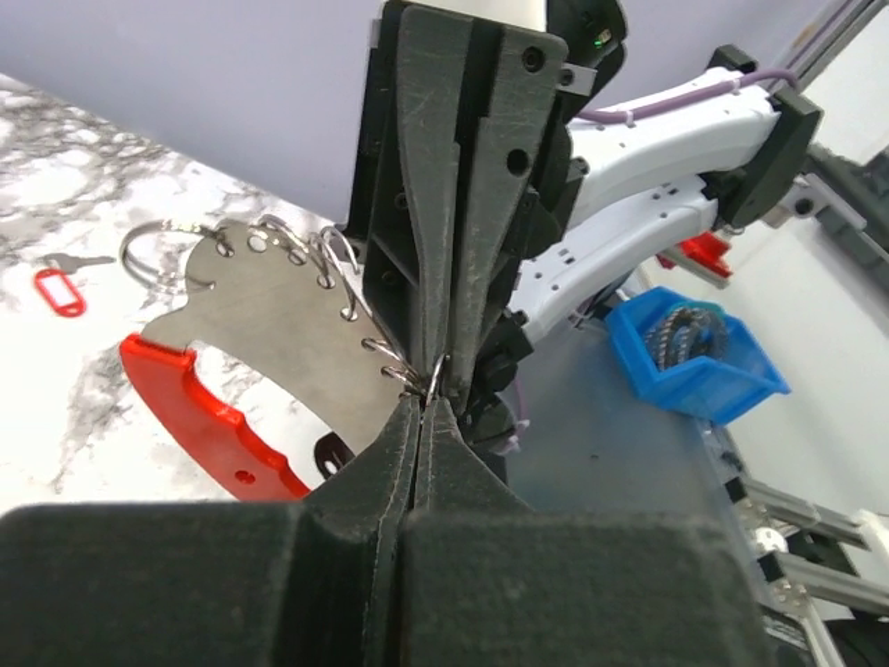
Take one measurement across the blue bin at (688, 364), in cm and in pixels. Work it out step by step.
Physical size ≈ 25.0 cm
Edge pixels: (658, 286), (728, 422)
Size in the image = √((728 − 658)² + (422 − 286)²) = 153 px
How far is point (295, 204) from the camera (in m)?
0.731
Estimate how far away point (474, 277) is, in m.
0.167
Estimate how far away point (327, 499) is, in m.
0.080
